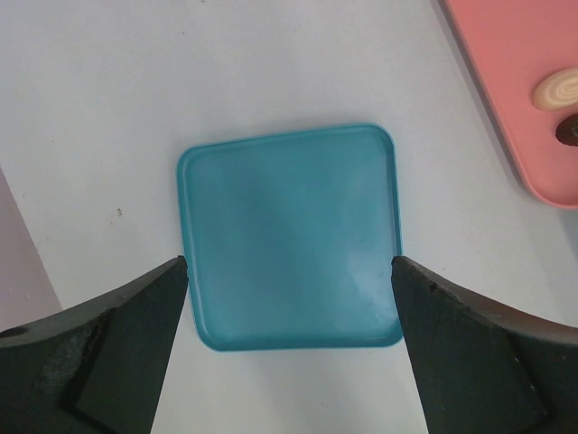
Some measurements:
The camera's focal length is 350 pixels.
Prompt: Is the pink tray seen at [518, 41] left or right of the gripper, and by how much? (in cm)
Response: right 17.0 centimetres

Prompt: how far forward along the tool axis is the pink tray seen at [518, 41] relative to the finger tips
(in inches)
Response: 7.2 inches

